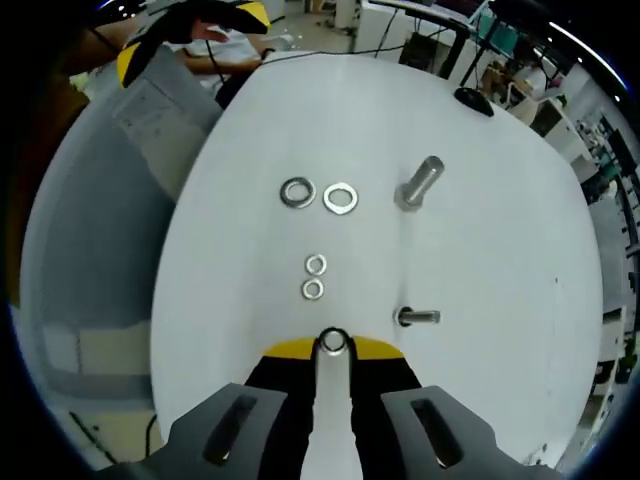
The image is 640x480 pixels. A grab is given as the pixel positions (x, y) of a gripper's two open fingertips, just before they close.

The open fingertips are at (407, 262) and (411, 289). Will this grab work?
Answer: No

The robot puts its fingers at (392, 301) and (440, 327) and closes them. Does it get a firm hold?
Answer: Yes

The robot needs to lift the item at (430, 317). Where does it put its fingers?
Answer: [[397, 306], [434, 328]]

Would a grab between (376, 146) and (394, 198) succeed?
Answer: No

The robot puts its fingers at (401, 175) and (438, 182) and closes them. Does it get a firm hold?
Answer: Yes

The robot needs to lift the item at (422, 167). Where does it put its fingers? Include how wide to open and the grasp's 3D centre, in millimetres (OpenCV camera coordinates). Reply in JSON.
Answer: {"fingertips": [[405, 167], [438, 195]], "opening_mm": 41, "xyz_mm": [89, -60, 178]}

